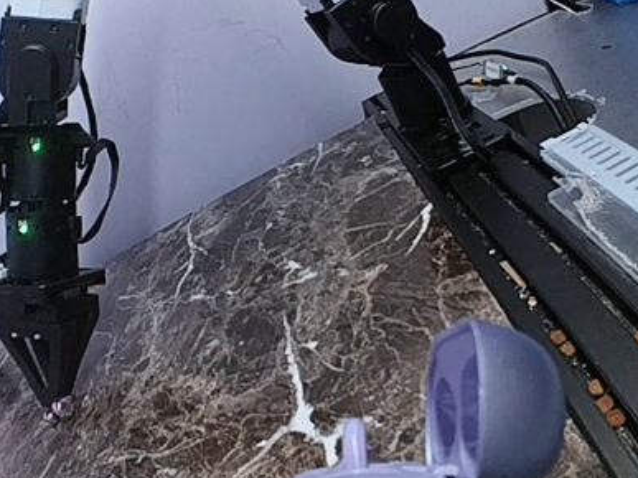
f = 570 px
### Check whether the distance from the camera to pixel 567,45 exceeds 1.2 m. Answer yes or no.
no

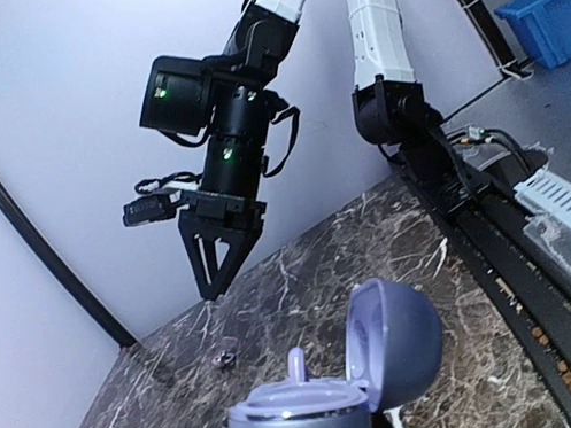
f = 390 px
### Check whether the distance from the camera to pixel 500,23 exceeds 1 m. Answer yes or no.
no

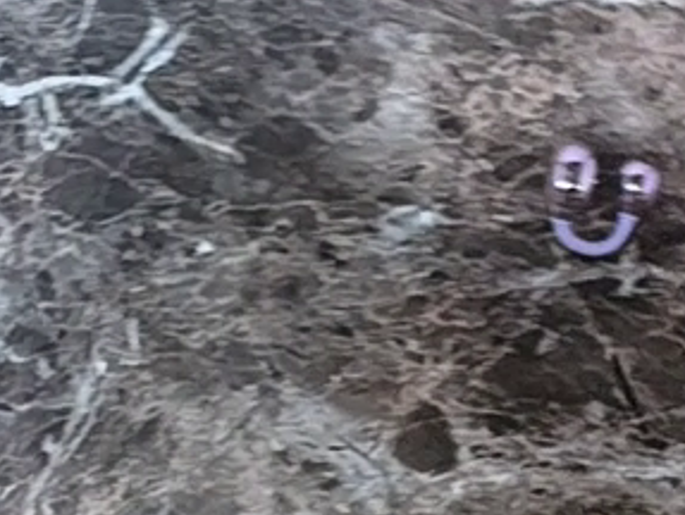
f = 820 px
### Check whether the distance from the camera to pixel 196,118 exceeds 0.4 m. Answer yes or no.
no

